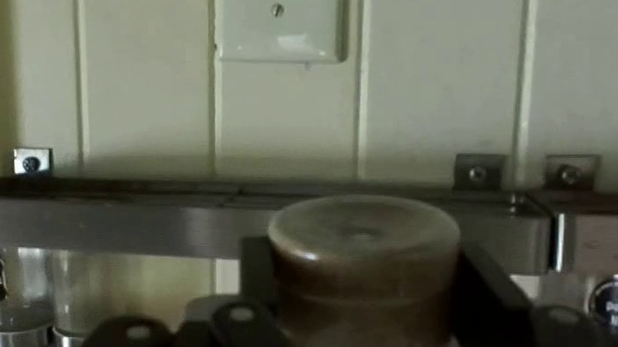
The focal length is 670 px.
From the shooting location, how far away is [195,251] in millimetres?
318

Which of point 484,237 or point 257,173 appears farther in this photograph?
point 257,173

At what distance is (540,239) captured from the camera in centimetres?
29.9

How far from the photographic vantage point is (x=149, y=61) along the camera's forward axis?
385 millimetres

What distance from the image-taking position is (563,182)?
375 millimetres

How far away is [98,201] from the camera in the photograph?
1.083 feet

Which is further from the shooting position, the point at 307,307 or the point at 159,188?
the point at 159,188

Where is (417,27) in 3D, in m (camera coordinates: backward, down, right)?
(-0.370, -0.077, 0.056)

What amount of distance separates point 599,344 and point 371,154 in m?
0.263

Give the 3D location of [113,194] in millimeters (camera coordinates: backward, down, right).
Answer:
(-377, 12, -112)

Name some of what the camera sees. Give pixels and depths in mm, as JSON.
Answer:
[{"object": "steel shelf", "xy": [82, 223], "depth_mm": 322}]

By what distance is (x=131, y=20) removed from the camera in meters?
0.383

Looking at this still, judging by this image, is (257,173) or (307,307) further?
(257,173)

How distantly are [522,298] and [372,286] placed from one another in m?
0.030

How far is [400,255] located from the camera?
148 mm

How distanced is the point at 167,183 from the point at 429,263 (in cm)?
26.5

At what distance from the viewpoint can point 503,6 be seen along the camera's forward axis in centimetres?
36.5

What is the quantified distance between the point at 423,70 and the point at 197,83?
12.5 centimetres
